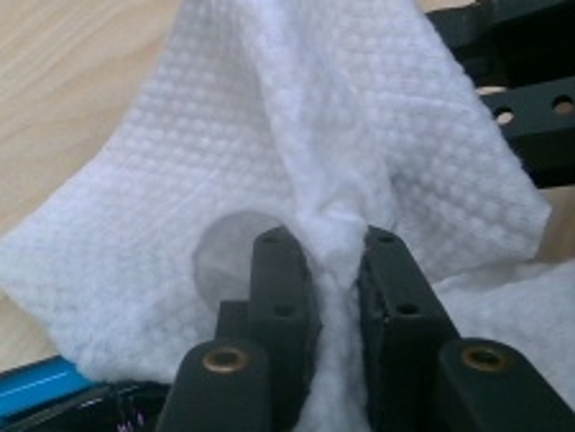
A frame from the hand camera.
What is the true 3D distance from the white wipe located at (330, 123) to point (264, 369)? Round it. about 2 inches
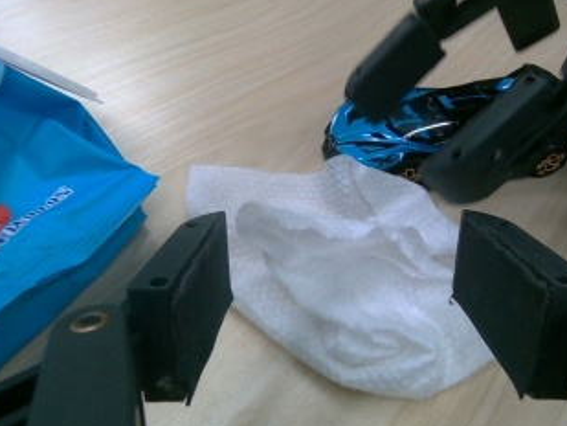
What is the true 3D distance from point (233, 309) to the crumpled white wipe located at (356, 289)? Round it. about 2 inches
